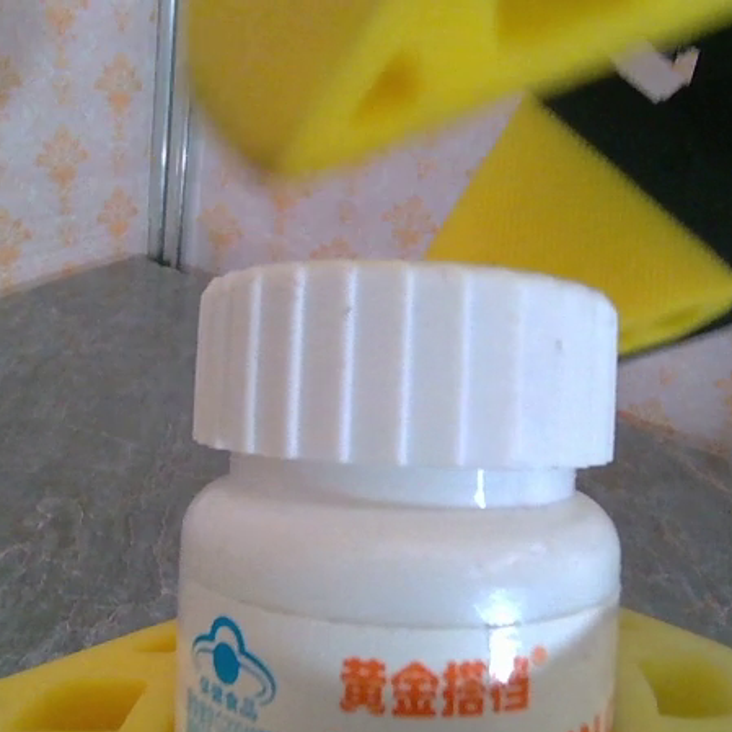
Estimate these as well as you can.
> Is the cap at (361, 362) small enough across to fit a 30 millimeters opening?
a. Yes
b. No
a
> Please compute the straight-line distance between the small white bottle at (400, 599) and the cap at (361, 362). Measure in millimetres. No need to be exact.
19 millimeters
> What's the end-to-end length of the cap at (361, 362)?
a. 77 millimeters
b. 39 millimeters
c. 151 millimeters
b
